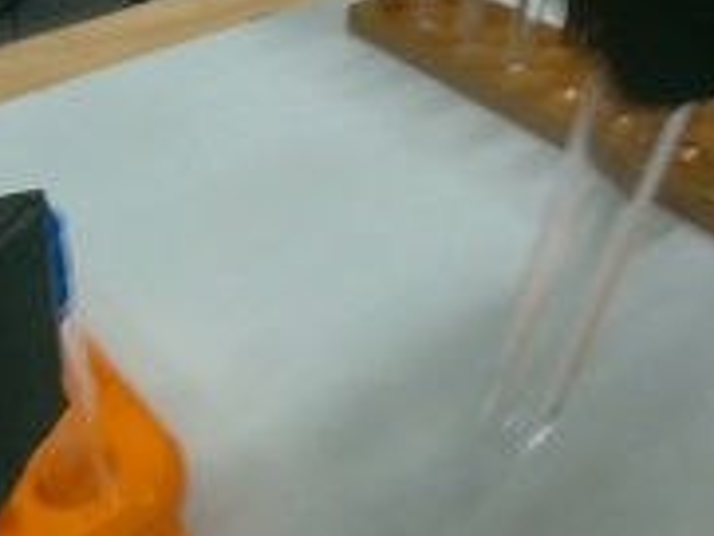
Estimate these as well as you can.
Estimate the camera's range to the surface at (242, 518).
Approximately 235 mm.
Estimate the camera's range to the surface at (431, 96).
Approximately 402 mm.
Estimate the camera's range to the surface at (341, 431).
Approximately 257 mm.
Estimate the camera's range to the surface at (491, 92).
Approximately 388 mm.
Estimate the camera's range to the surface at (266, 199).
Approximately 341 mm.
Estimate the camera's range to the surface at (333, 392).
Approximately 268 mm.
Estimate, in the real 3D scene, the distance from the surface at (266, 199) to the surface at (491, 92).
approx 121 mm
